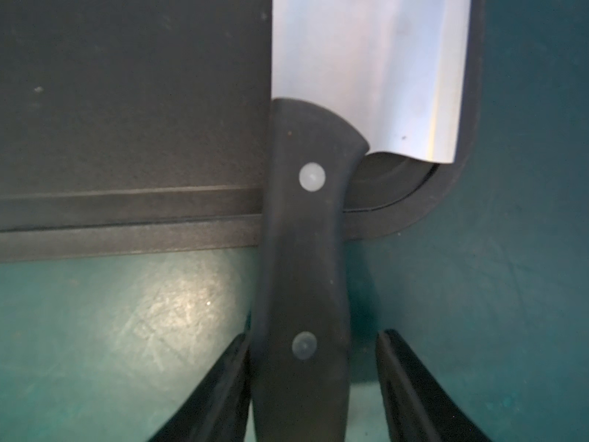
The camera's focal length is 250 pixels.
Between the surface at x=295, y=379 and the knife located at x=311, y=229, what's the distance (inches)? Format: JSON Answer: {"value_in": 1.6}
Between the surface at x=321, y=24 and the surface at x=225, y=90, what's the distance (inches)? Format: JSON Answer: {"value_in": 1.5}
Between the surface at x=469, y=247 and the surface at x=422, y=175, what's the distance (inches)? Format: JSON Answer: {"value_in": 1.4}
Between the surface at x=121, y=307 and the surface at x=129, y=414, what's the distance (inches)? Format: JSON Answer: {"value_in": 1.6}
At what distance from the camera does the knife located at x=311, y=229 appear (inches)? Format: JSON Answer: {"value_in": 2.8}
